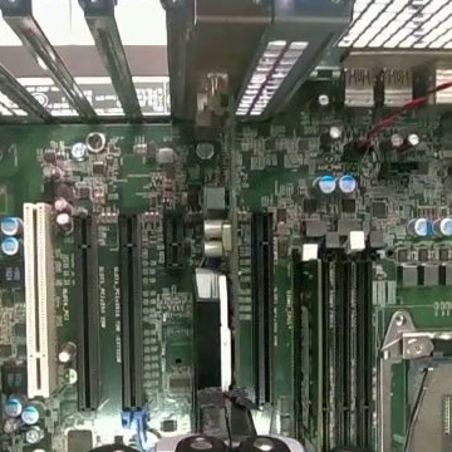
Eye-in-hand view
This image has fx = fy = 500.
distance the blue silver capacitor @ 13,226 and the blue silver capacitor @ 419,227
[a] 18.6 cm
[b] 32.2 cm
[a] 18.6 cm
